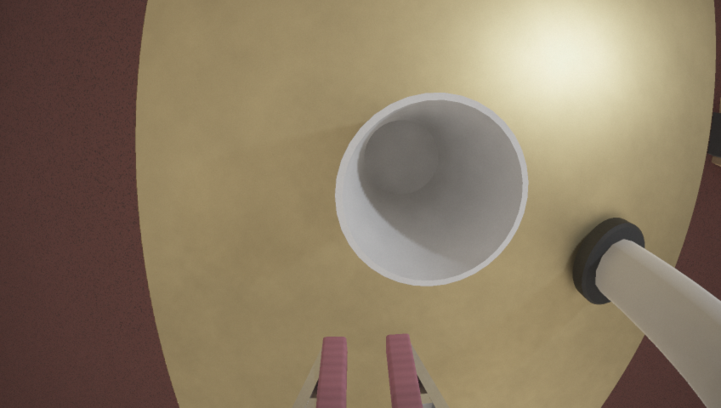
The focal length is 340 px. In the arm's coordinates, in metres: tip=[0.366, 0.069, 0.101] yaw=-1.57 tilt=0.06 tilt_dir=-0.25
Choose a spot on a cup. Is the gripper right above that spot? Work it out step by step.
Cup: at (431, 189)
Going straight down, the gripper lands at: (360, 251)
Offset right in the image ≈ 0.053 m
Offset up in the image ≈ 0.002 m
Image right, in the arm's axes = (cos(yaw), sin(yaw)) = (cos(-1.57), sin(-1.57)) = (0.001, -1.000)
Image up, in the arm's axes = (-sin(yaw), cos(yaw)) = (1.000, 0.001)
Move = offset right * image right + offset up * image up = 0.053 * (0.001, -1.000) + 0.002 * (1.000, 0.001) = (0.002, -0.053) m
Goal = tip + move = (0.366, 0.069) + (0.002, -0.053) = (0.368, 0.016) m
Distance to move = sqrt(0.002^2 + (-0.053)^2) = 0.053 m
Lined up (within 0.02 m)? 0.053 >= 0.02, so no
